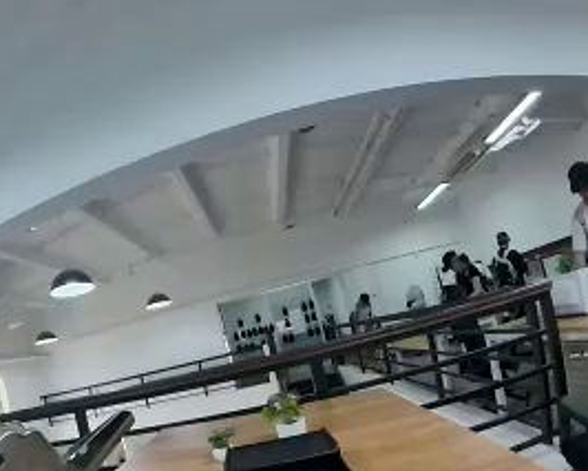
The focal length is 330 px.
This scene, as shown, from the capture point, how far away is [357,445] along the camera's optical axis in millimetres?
763

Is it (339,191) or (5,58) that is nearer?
(5,58)

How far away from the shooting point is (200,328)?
6273 mm

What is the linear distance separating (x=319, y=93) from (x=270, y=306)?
214.00 inches

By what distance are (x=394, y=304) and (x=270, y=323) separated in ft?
8.222

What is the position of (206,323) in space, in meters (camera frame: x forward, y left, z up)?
(6.317, 1.678, -1.703)

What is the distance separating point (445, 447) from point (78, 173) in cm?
200.9

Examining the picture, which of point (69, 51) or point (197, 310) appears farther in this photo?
point (197, 310)

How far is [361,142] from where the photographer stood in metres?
5.485

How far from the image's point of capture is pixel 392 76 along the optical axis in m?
1.907

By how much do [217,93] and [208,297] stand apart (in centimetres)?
529.2

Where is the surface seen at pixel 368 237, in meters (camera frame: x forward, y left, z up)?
(7.204, -1.503, -0.020)

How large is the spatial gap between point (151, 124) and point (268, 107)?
2.050ft

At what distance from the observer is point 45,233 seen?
4.349 metres

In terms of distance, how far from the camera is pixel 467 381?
2.864m

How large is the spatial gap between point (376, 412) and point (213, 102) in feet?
5.436

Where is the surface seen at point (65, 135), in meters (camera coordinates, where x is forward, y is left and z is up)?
(1.731, 1.277, 0.674)

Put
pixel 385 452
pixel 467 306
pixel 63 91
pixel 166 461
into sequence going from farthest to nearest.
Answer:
pixel 63 91, pixel 467 306, pixel 166 461, pixel 385 452

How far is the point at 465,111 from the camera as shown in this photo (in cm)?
493.7

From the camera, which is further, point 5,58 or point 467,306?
point 5,58

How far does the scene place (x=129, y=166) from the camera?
1.716 metres

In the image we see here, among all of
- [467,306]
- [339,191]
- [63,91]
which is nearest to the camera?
[467,306]

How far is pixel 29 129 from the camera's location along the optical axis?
1.733 metres
